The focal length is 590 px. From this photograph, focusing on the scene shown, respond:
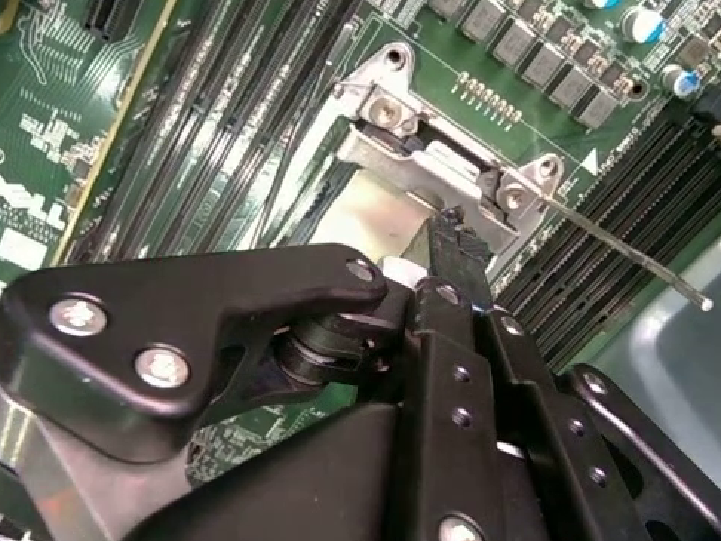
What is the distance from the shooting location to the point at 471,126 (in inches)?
6.69

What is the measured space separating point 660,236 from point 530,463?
0.12m

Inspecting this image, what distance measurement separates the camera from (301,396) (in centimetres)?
11.3

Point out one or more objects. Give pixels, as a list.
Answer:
- thin locking lever (628, 246)

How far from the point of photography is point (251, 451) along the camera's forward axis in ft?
0.78

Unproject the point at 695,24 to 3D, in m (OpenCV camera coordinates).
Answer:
(0.091, -0.067, 0.154)

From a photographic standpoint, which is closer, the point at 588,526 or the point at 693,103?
the point at 588,526

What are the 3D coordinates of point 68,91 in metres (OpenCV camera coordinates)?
(-0.081, -0.050, 0.169)

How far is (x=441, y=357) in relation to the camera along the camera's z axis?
9.7 centimetres

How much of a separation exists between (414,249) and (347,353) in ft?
0.19

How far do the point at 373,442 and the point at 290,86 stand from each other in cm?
11.4

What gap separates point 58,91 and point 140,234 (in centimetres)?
4.5

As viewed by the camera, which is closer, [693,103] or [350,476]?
[350,476]

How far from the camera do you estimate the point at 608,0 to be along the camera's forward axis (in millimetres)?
144

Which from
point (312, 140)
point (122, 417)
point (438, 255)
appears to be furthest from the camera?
point (312, 140)

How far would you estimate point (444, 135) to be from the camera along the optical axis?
0.17 m

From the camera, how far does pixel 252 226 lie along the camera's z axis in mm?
185

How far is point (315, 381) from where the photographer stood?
116mm
